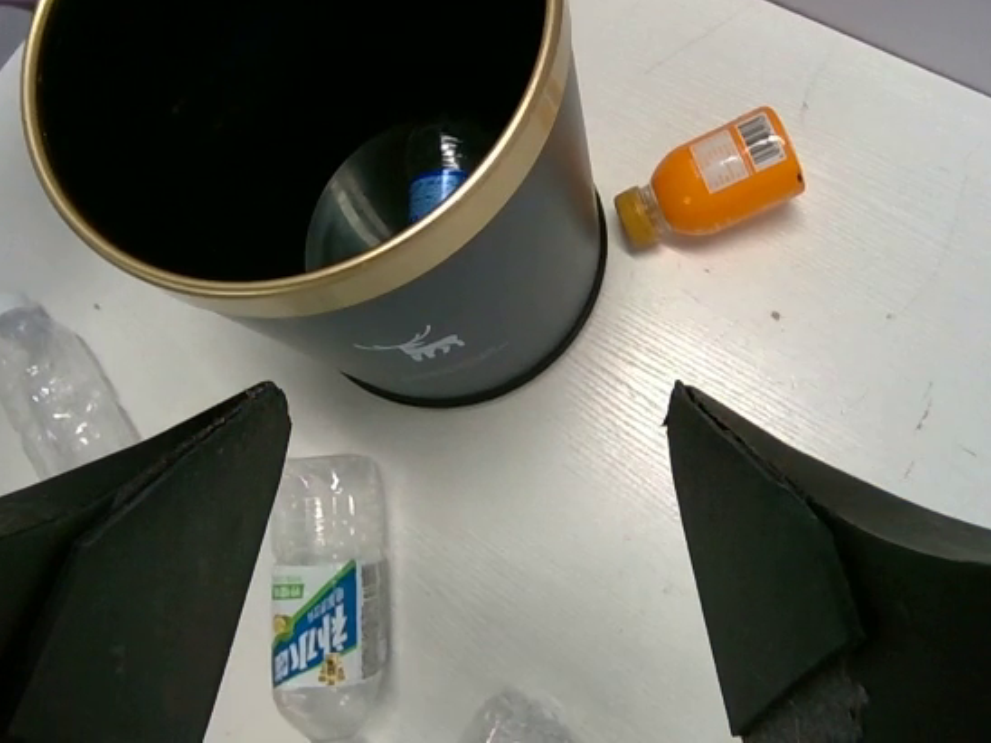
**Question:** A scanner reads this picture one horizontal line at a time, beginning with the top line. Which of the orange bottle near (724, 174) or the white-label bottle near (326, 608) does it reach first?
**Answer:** The orange bottle

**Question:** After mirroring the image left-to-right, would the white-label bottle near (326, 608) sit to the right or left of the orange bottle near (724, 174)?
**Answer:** Right

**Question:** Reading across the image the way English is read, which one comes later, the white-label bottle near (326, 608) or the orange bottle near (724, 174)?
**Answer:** The orange bottle

